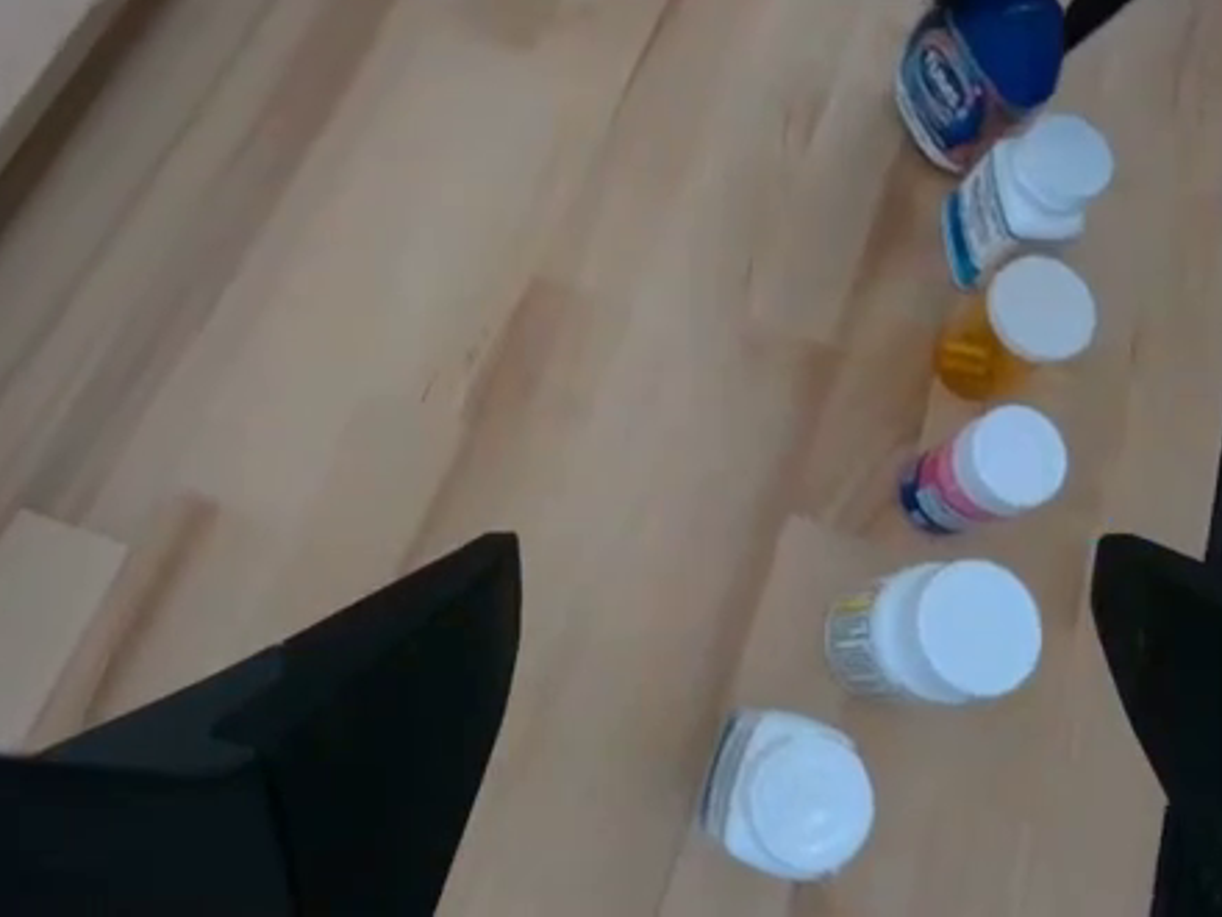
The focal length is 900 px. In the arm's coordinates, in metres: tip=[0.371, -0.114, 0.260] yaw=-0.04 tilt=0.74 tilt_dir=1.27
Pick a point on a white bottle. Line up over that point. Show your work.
White bottle: pixel (1028, 190)
Going straight down, the gripper lands at: (605, 706)
Error right in the picture ≈ 0.155 m
Error up in the picture ≈ 0.202 m
Picture right, in the arm's axes = (cos(yaw), sin(yaw)) = (cos(-0.04), sin(-0.04)) = (0.999, -0.040)
Picture up, in the arm's axes = (-sin(yaw), cos(yaw)) = (0.040, 0.999)
Move = error right × picture right + error up × picture up = 0.155 × (0.999, -0.040) + 0.202 × (0.040, 0.999) = (0.163, 0.196) m
Goal = tip + move = (0.371, -0.114) + (0.163, 0.196) = (0.534, 0.082) m
Length of the move = √(0.163² + 0.196²) = 0.255 m
Lined up before moving (within 0.02 m)? 0.255 ≥ 0.02, so no
